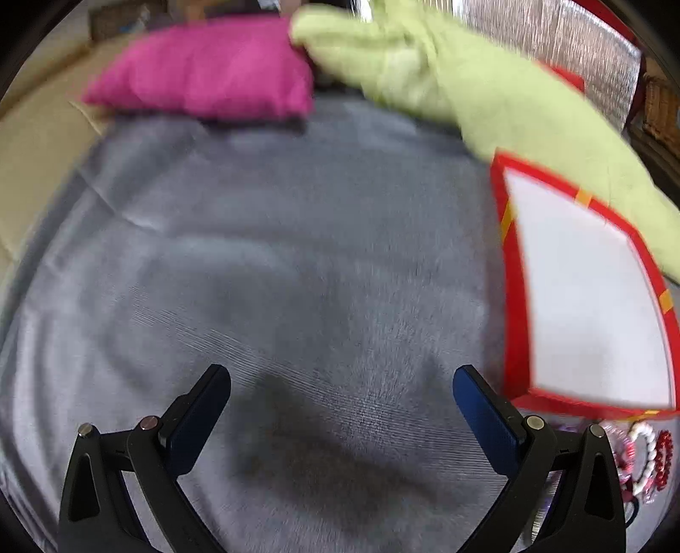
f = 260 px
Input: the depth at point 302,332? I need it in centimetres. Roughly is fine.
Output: 15 cm
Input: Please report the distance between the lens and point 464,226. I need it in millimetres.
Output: 206 mm
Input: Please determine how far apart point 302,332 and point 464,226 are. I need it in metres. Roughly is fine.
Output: 0.16 m
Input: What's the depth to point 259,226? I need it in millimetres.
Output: 207 mm
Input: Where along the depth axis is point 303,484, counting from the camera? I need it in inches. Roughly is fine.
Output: 4 in
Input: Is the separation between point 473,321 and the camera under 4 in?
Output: no
